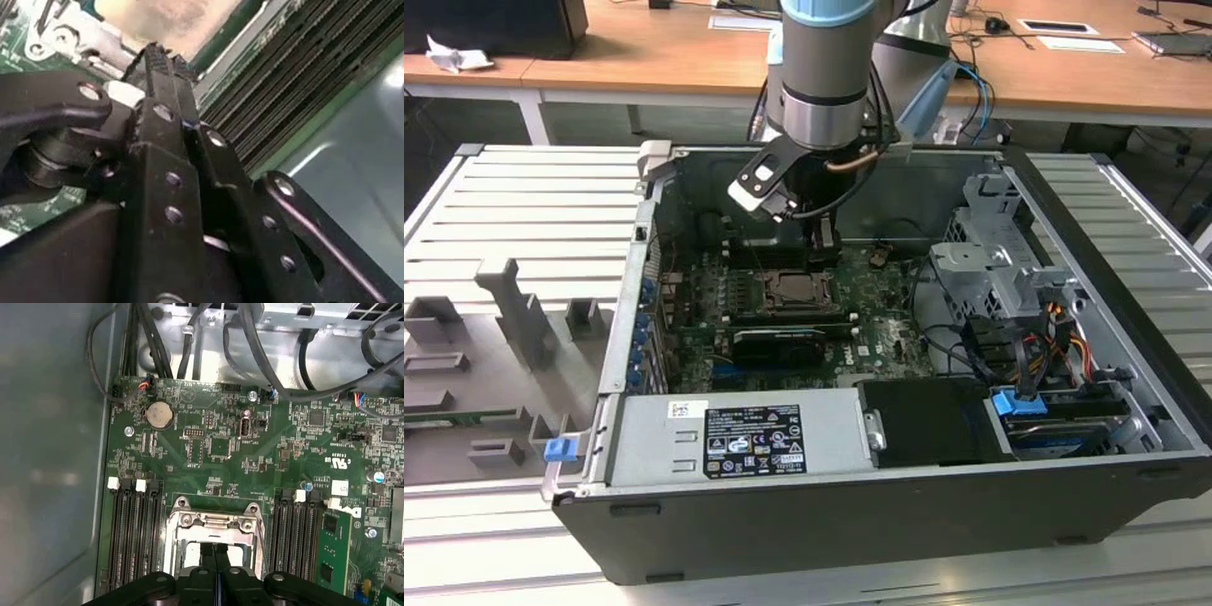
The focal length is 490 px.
Could you estimate how far point column 287, row 72 is from the camera (cm)? Leave out the unit.
Answer:
20.0
Depth to point column 176, row 203, please. I need it in cm. Leave out the unit.
Answer:
8.8
What's the depth of point column 12, row 99 in this frame (cm)? Leave out the unit.
Answer:
9.1
Find the depth of point column 24, row 112. I need it in cm. Leave out the unit.
Answer:
9.0
